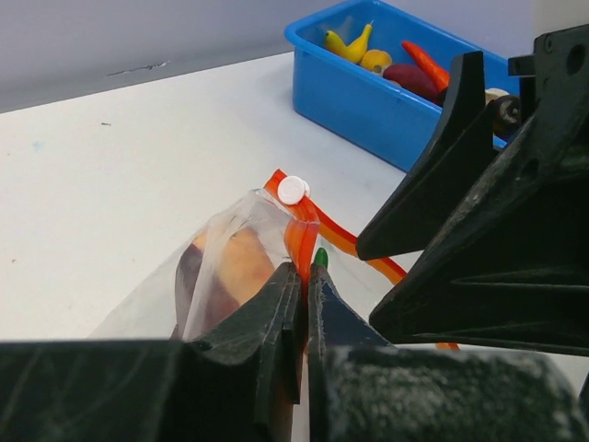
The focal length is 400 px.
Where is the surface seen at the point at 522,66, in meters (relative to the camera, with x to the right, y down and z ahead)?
(0.104, -0.070, 0.175)

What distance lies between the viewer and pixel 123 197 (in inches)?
18.46

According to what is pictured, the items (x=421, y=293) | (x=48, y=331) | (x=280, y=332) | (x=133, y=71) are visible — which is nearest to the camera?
(x=280, y=332)

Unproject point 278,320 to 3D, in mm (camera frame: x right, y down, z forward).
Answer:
(-3, 22, 90)

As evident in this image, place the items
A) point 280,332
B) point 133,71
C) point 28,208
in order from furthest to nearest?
point 133,71 > point 28,208 > point 280,332

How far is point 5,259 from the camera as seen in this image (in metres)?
0.390

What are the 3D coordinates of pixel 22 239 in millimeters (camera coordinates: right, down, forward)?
(-267, 19, 407)

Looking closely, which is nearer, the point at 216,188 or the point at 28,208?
the point at 28,208

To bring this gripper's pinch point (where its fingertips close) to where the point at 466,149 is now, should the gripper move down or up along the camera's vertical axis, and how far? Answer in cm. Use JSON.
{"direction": "up", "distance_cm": 5.5}

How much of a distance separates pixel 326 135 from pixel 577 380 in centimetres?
46.3

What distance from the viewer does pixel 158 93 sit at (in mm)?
619

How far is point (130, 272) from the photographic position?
1.333 ft

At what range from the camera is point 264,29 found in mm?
773

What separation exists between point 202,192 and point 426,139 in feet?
1.010

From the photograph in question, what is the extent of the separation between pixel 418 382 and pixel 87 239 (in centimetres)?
44.9

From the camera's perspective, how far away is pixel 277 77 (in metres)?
0.726

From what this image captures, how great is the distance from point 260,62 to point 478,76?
0.619 metres

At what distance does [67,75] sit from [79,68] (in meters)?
0.020

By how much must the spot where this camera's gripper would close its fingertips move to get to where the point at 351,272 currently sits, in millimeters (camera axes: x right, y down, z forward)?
(61, 41, 310)

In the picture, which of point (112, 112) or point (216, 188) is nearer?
point (216, 188)

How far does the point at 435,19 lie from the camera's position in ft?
2.513

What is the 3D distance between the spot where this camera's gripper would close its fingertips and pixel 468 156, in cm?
11.6

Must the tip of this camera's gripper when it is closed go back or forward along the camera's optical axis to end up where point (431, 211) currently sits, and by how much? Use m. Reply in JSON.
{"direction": "forward", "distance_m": 0.065}

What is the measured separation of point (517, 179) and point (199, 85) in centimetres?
61.5

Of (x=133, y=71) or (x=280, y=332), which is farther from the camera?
(x=133, y=71)

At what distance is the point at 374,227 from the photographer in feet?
0.722

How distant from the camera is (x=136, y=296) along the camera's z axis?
1.269 feet
